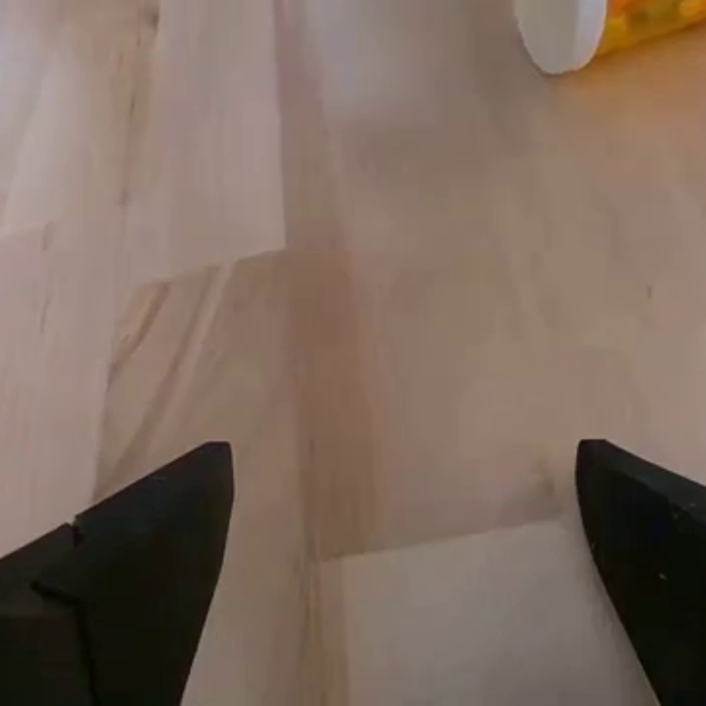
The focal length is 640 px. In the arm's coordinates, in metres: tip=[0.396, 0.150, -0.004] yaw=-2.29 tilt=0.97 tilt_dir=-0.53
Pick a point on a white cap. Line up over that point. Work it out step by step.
White cap: pixel (565, 40)
Going straight down, the gripper lands at: (423, 486)
Offset right in the image ~ 0.047 m
Offset up in the image ~ 0.114 m
Image right, in the arm's axes = (cos(yaw), sin(yaw)) = (cos(-2.29), sin(-2.29)) = (-0.659, -0.752)
Image up, in the arm's axes = (-sin(yaw), cos(yaw)) = (0.752, -0.659)
Move = offset right * image right + offset up * image up = 0.047 * (-0.659, -0.752) + 0.114 * (0.752, -0.659) = (0.055, -0.110) m
New position = tip + move = (0.396, 0.150) + (0.055, -0.110) = (0.451, 0.040) m
Length of the move = sqrt(0.055**2 + (-0.110)**2) = 0.123 m
Lined up to begin with (within 0.02 m)? 0.123 >= 0.02, so no
